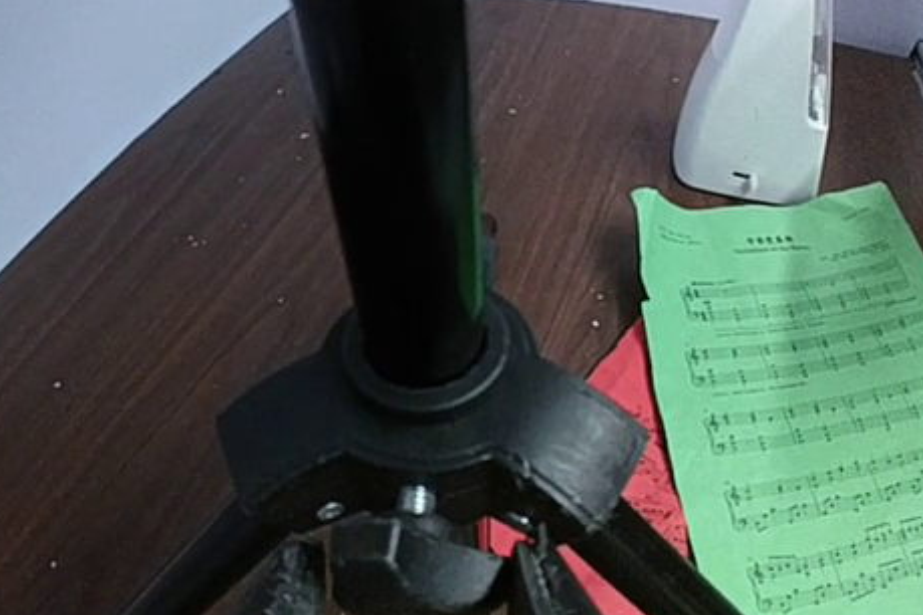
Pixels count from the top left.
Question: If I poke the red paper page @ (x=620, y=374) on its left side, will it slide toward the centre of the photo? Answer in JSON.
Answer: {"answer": "no"}

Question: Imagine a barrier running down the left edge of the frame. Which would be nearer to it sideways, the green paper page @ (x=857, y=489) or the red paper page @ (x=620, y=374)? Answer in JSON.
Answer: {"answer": "the red paper page"}

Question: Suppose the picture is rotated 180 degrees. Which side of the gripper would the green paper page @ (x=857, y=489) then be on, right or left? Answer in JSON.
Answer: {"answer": "left"}

